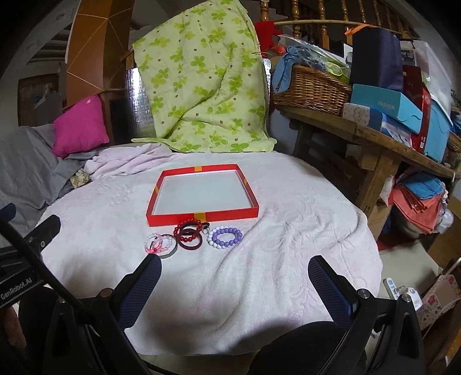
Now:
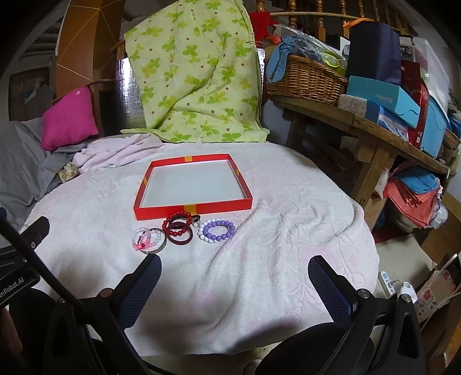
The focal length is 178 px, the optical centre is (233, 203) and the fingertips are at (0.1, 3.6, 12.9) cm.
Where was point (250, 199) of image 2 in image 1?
[256, 207]
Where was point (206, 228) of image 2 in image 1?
[215, 235]
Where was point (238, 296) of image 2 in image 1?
[244, 298]
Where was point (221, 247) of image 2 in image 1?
[228, 252]
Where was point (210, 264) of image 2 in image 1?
[218, 268]
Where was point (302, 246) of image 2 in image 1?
[306, 252]
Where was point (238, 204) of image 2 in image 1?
[245, 213]
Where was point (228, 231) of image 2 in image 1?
[235, 237]
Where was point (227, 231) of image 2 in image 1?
[235, 237]
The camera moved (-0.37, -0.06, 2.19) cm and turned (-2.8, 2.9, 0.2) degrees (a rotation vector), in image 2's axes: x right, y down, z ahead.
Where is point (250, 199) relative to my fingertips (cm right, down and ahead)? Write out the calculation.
Same point in image 1: (256, 207)
Lens distortion: small
With the camera's turn undone = (256, 207) rotated by (2.8, -2.9, -0.2) degrees = (247, 198)
Shift in x = 247 - 250 = -3 px, too small to triangulate
Depth ≈ 38.5 cm
Right of the camera = (x - centre x) × depth / focal length = (250 - 233) × 38.5 / 178 = 3.7 cm
Down from the camera = (y - centre y) × depth / focal length = (199 - 203) × 38.5 / 178 = -0.9 cm
From the fingertips = (right, down, depth) - fingertips = (3.7, -0.9, 38.5) - (0.1, 3.6, 12.9) = (3.6, -4.5, 25.6) cm
Would the fingertips close on that exact spot? no
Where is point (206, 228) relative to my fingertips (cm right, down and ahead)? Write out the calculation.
Same point in image 1: (215, 235)
Lens distortion: small
With the camera's turn undone = (215, 235) rotated by (2.8, -2.9, -0.2) degrees = (206, 226)
Shift in y = 226 - 228 = -2 px, too small to triangulate
Depth ≈ 33.4 cm
Right of the camera ≈ -5.3 cm
Down from the camera ≈ 4.8 cm
From the fingertips = (right, down, depth) - fingertips = (-5.3, 4.8, 33.4) - (0.1, 3.6, 12.9) = (-5.4, 1.2, 20.5) cm
Would the fingertips close on that exact spot? no
